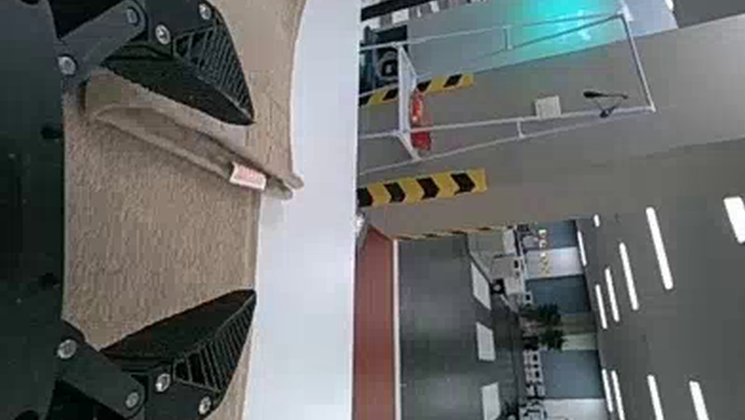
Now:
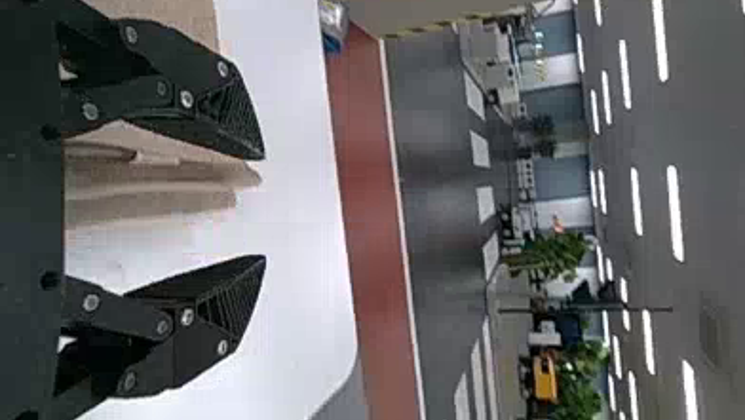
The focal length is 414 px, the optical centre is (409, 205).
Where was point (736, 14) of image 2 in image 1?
[730, 240]
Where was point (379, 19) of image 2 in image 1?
[396, 224]
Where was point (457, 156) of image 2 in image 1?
[461, 349]
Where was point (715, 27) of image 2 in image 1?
[712, 247]
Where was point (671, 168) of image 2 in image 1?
[694, 384]
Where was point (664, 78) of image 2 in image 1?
[669, 286]
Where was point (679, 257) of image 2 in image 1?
out of view
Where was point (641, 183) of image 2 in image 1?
[661, 395]
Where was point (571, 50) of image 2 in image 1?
[572, 244]
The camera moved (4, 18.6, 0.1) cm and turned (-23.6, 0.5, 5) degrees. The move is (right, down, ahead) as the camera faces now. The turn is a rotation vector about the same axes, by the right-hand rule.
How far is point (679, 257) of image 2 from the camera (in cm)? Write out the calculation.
Match in image 1: out of view, so can't triangulate
Depth by eye ≈ 546.1 cm
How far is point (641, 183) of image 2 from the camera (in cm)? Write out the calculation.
Match in image 1: (661, 395)
Lens distortion: small
Corrected for the turn = (661, 395) rotated by (23.6, -0.5, -5) degrees = (643, 192)
Parallax in y = 192 - 183 = 9 px, too small to triangulate
Depth by eye ≈ 720.9 cm
